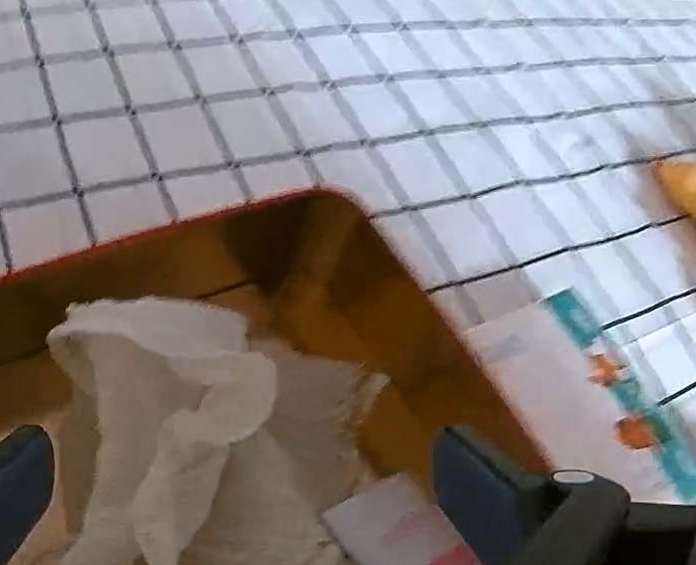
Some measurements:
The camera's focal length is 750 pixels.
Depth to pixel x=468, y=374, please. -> roughly 25.6 centimetres
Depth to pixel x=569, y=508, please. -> roughly 9.8 centimetres
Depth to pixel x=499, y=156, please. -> roughly 42.2 centimetres
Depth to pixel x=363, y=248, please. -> roughly 28.3 centimetres
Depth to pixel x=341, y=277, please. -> roughly 30.0 centimetres
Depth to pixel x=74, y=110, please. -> roughly 35.3 centimetres
